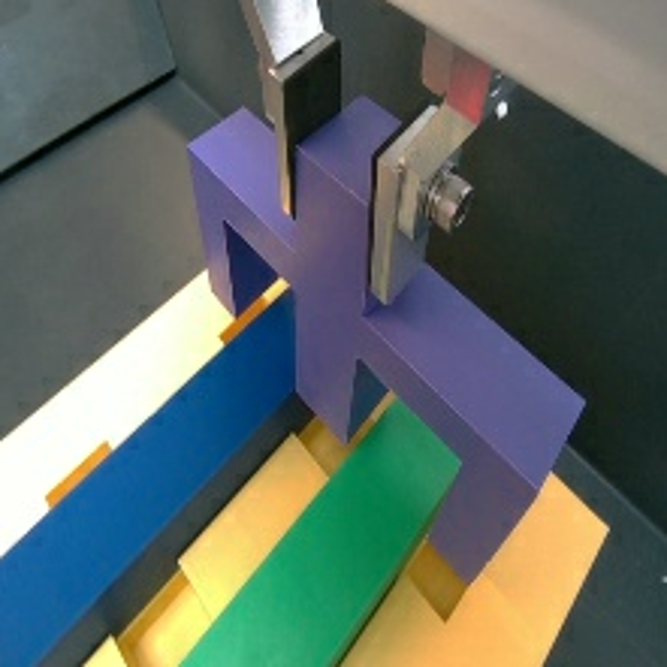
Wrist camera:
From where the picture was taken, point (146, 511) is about 7 in away.
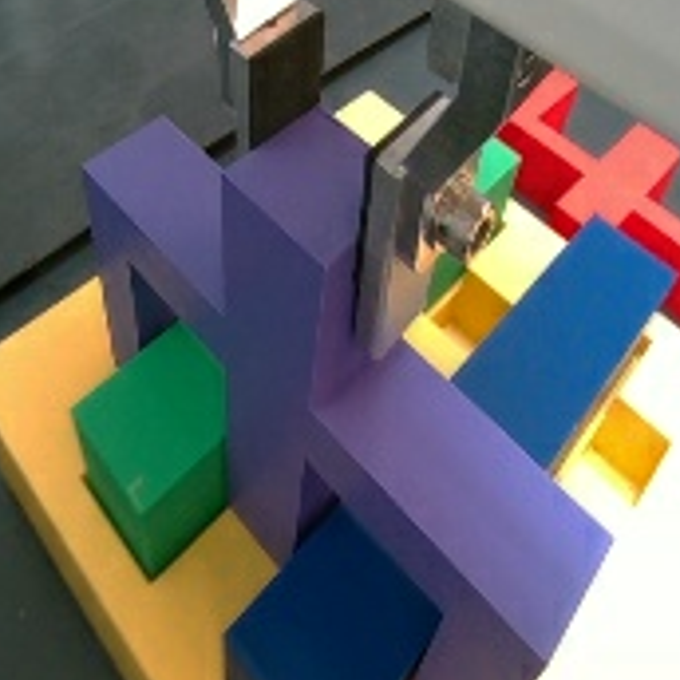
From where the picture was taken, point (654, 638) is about 8 in away.
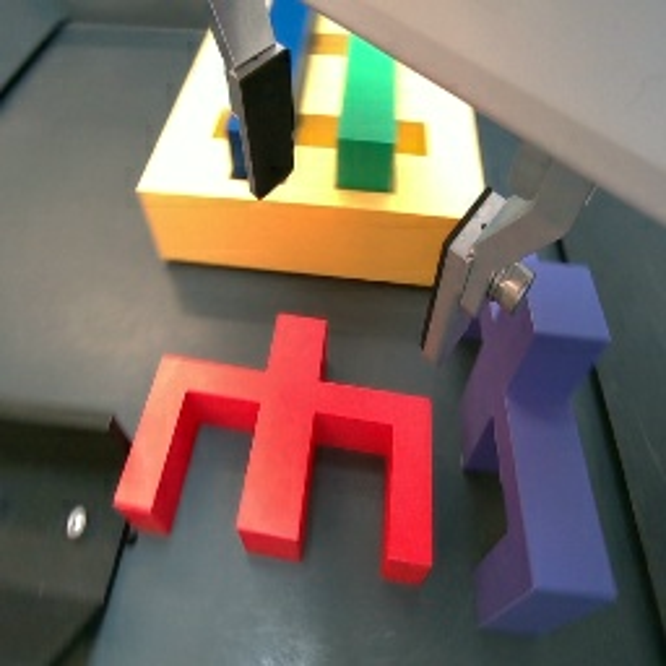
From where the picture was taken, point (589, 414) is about 10 in away.
